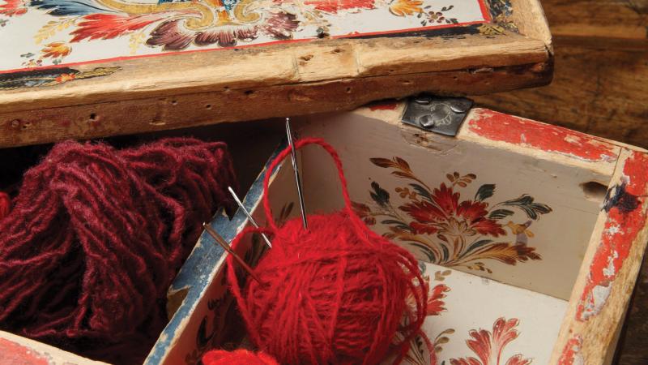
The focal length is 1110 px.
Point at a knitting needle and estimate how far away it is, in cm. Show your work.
Position in the image: (296, 174)
Edge pixels: (287, 118), (306, 229)
Apparent size = sqrt((306 - 287)^2 + (229 - 118)^2) = 113 px
Physical size ≈ 4.7 cm
Depth = focal length * physical size / apparent size = 1110 * 4.7 / 113 = 46.2 cm
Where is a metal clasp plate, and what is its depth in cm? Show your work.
Position in the image: (436, 113)
Edge pixels: (403, 113), (467, 113)
Apparent size = 467 - 403 = 64 px
Physical size ≈ 2.8 cm
Depth = focal length * physical size / apparent size = 1110 * 2.8 / 64 = 48.6 cm
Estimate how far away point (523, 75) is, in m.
0.484
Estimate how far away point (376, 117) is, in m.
0.483
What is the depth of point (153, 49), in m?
0.485
